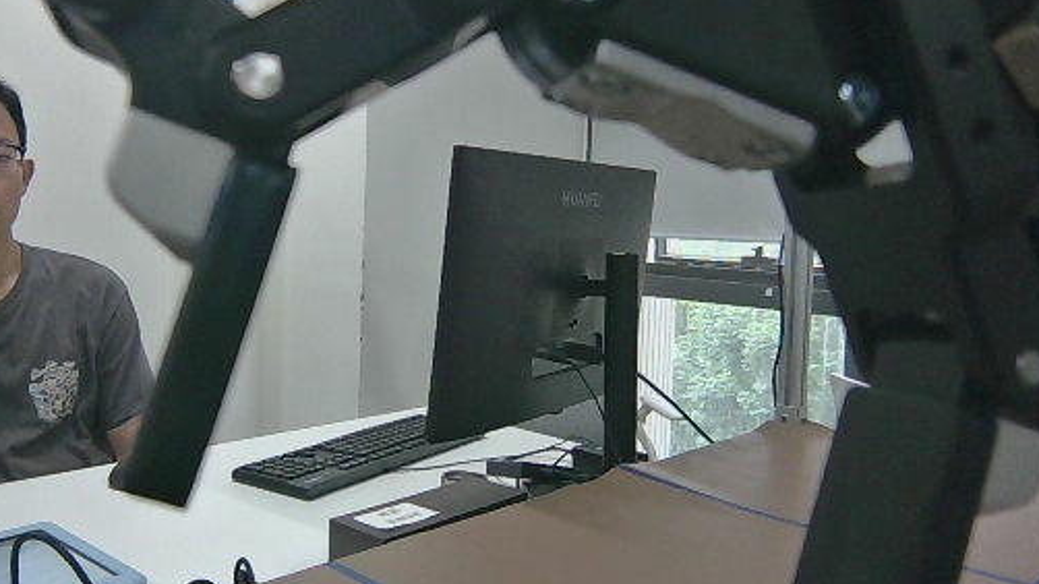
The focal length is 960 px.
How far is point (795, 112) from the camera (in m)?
0.117
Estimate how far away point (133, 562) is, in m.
1.010
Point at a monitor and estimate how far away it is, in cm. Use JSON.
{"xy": [547, 235], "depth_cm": 114.2}
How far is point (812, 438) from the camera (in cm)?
121.6
